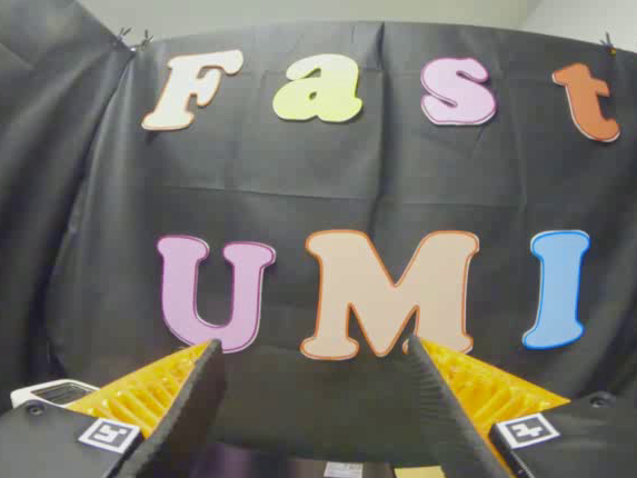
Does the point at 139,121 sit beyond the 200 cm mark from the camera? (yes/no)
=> no
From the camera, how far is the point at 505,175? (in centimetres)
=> Looks like 71.5 cm.
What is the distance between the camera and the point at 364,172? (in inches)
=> About 30.1 in from the camera.
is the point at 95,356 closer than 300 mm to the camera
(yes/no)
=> no
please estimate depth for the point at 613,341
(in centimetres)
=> Maybe 60.0 cm.
